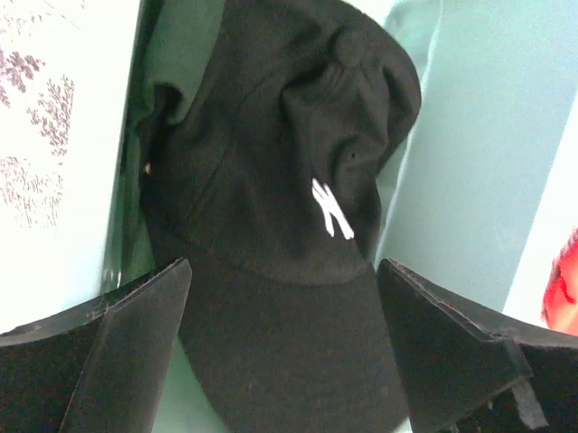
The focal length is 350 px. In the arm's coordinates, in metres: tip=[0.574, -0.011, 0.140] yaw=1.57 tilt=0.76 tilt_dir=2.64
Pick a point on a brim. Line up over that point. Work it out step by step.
Brim: pixel (290, 358)
Where the gripper would land: (271, 256)
Gap right in the picture ≈ 0.005 m
Gap up in the picture ≈ -0.047 m
Picture right, in the arm's axes = (cos(yaw), sin(yaw)) = (cos(1.57), sin(1.57)) = (0.001, 1.000)
Picture up, in the arm's axes = (-sin(yaw), cos(yaw)) = (-1.000, 0.001)
Move = gap right × picture right + gap up × picture up = 0.005 × (0.001, 1.000) + (-0.047) × (-1.000, 0.001) = (0.047, 0.005) m
New position = tip + move = (0.574, -0.011) + (0.047, 0.005) = (0.621, -0.006) m
Length of the move = √(0.047² + 0.005²) = 0.047 m
Already lined up (within 0.02 m)? 0.047 ≥ 0.02, so no
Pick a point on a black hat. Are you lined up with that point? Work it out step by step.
Black hat: pixel (259, 189)
Where the gripper would land: (271, 256)
Gap right in the picture ≈ -0.001 m
Gap up in the picture ≈ 0.029 m
Picture right, in the arm's axes = (cos(yaw), sin(yaw)) = (cos(1.57), sin(1.57)) = (0.001, 1.000)
Picture up, in the arm's axes = (-sin(yaw), cos(yaw)) = (-1.000, 0.001)
Move = gap right × picture right + gap up × picture up = -0.001 × (0.001, 1.000) + 0.029 × (-1.000, 0.001) = (-0.029, -0.001) m
New position = tip + move = (0.574, -0.011) + (-0.029, -0.001) = (0.545, -0.012) m
Length of the move = √((-0.029)² + (-0.001)²) = 0.029 m
Lined up (within 0.02 m)? 0.029 ≥ 0.02, so no
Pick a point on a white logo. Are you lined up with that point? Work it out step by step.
White logo: pixel (321, 194)
Where the gripper would land: (271, 256)
Gap right in the picture ≈ 0.034 m
Gap up in the picture ≈ 0.025 m
Picture right, in the arm's axes = (cos(yaw), sin(yaw)) = (cos(1.57), sin(1.57)) = (0.001, 1.000)
Picture up, in the arm's axes = (-sin(yaw), cos(yaw)) = (-1.000, 0.001)
Move = gap right × picture right + gap up × picture up = 0.034 × (0.001, 1.000) + 0.025 × (-1.000, 0.001) = (-0.025, 0.034) m
New position = tip + move = (0.574, -0.011) + (-0.025, 0.034) = (0.549, 0.023) m
Length of the move = √((-0.025)² + 0.034²) = 0.042 m
Lined up (within 0.02 m)? 0.042 ≥ 0.02, so no
